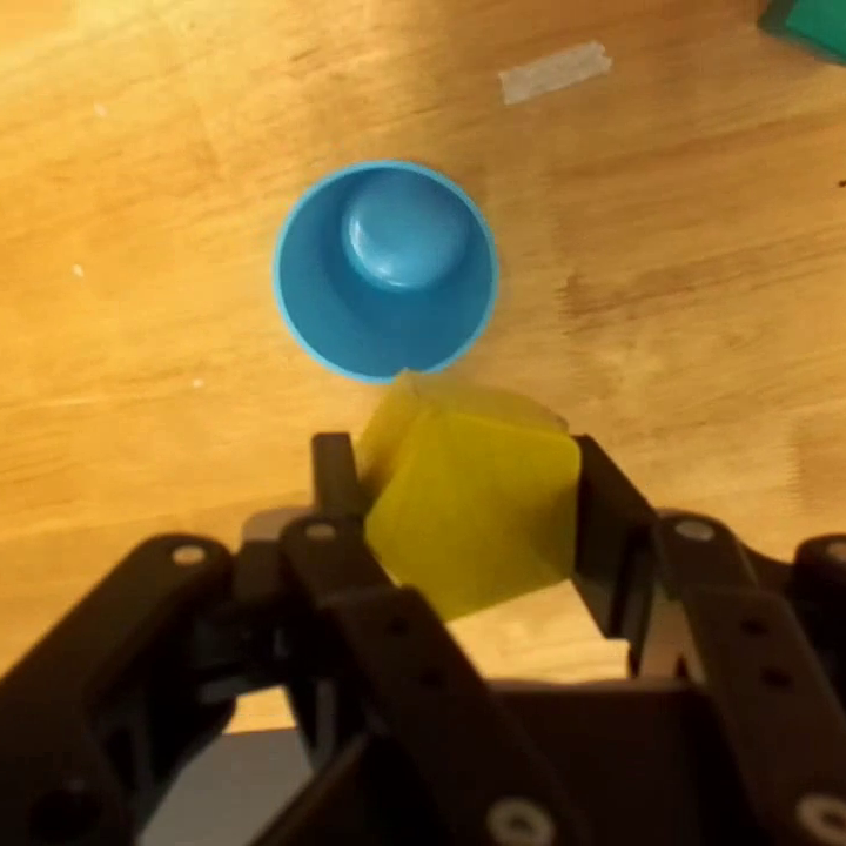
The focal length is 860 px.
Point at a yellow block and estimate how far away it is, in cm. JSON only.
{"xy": [465, 450], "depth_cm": 14.1}
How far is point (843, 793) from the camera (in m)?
0.070
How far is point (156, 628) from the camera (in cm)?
10.1
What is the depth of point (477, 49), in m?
0.338
